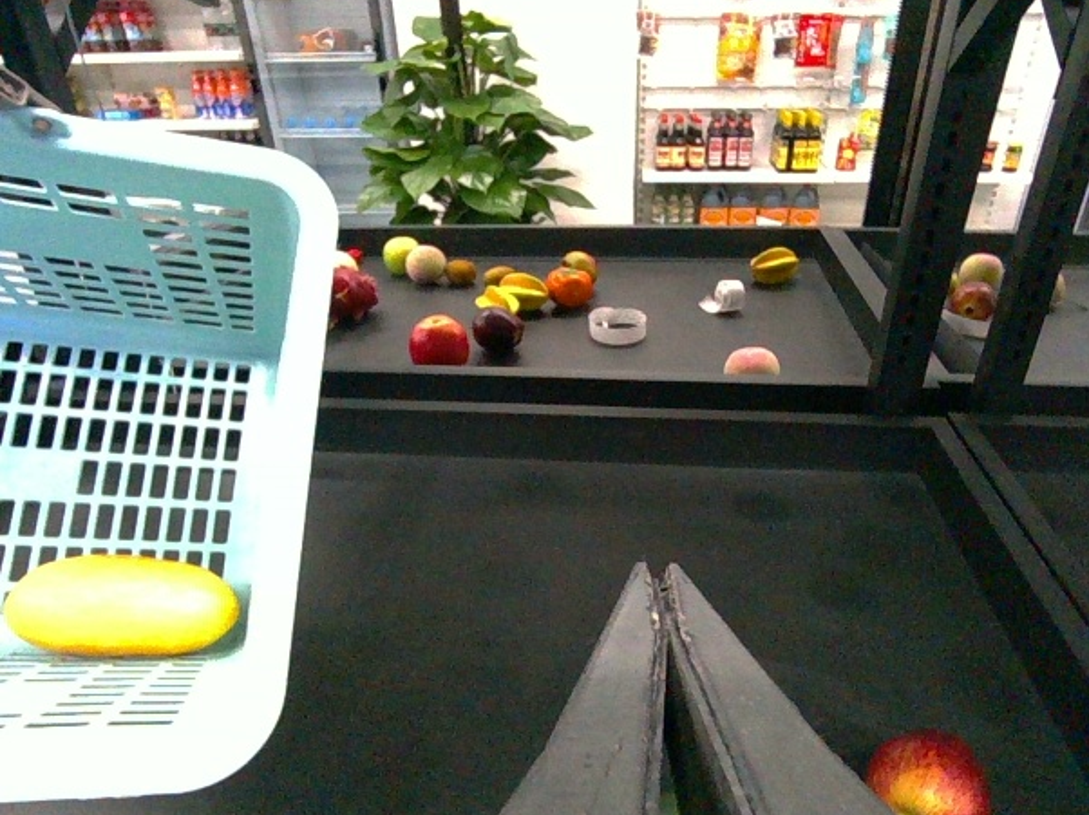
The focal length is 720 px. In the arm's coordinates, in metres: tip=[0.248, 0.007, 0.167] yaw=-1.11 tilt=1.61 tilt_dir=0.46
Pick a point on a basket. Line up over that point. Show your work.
Basket: pixel (167, 257)
Spot straight below the gripper: below the image
Offset right in the image ≈ -0.241 m
Offset up in the image ≈ 0.317 m
Image right, in the arm's axes = (cos(yaw), sin(yaw)) = (cos(-1.11), sin(-1.11)) = (0.445, -0.896)
Image up, in the arm's axes = (-sin(yaw), cos(yaw)) = (0.896, 0.445)
Move = offset right × image right + offset up × image up = -0.241 × (0.445, -0.896) + 0.317 × (0.896, 0.445) = (0.177, 0.357) m
New position = tip + move = (0.248, 0.007) + (0.177, 0.357) = (0.425, 0.364) m
Distance to move = √(0.177² + 0.357²) = 0.398 m
Lined up before moving (within 0.02 m)? 0.398 ≥ 0.02, so no
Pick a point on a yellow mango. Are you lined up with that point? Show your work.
Yellow mango: pixel (91, 604)
Spot straight below the gripper: below the image
Offset right in the image ≈ -0.285 m
Offset up in the image ≈ 0.223 m
Image right, in the arm's axes = (cos(yaw), sin(yaw)) = (cos(-1.11), sin(-1.11)) = (0.445, -0.896)
Image up, in the arm's axes = (-sin(yaw), cos(yaw)) = (0.896, 0.445)
Move = offset right × image right + offset up × image up = -0.285 × (0.445, -0.896) + 0.223 × (0.896, 0.445) = (0.073, 0.355) m
New position = tip + move = (0.248, 0.007) + (0.073, 0.355) = (0.321, 0.362) m
Distance to move = √(0.073² + 0.355²) = 0.362 m
Lined up (within 0.02 m)? 0.362 ≥ 0.02, so no
